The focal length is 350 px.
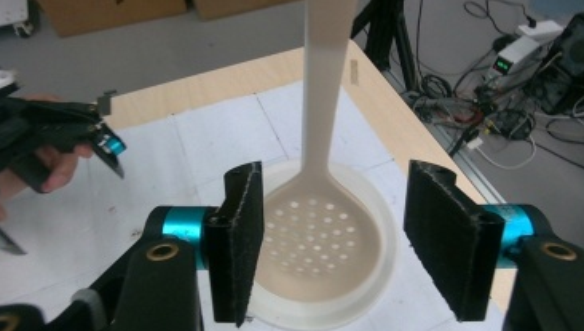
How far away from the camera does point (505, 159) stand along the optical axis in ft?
4.173

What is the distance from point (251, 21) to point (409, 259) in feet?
5.245

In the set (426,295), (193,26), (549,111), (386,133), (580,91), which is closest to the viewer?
(426,295)

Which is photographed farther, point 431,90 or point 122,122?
point 431,90

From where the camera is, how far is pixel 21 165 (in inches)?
12.98

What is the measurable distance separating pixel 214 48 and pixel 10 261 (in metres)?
1.372

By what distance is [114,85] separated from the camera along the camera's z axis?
1469 mm

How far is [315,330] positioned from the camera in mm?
332

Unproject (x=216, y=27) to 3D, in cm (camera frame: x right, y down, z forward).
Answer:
(-36.4, -66.1, 169.5)

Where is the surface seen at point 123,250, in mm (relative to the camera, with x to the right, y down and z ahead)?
(-193, 97, 398)

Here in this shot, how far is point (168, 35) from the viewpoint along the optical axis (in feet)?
5.458

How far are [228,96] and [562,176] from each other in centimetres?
127.4

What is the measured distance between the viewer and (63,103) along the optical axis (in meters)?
0.320

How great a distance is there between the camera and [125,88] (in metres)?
1.456

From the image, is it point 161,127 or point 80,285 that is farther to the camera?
point 161,127

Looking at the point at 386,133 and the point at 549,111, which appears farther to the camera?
the point at 549,111

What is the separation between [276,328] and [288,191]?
20.3 cm

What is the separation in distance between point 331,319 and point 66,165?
11.96 inches

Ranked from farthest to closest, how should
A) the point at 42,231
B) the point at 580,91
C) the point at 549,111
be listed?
the point at 549,111 → the point at 580,91 → the point at 42,231

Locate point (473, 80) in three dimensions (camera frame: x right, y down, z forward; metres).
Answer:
(0.799, -0.373, 1.515)

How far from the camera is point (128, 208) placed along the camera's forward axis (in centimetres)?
42.8

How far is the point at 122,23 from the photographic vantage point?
169.2cm

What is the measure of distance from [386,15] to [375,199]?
982mm
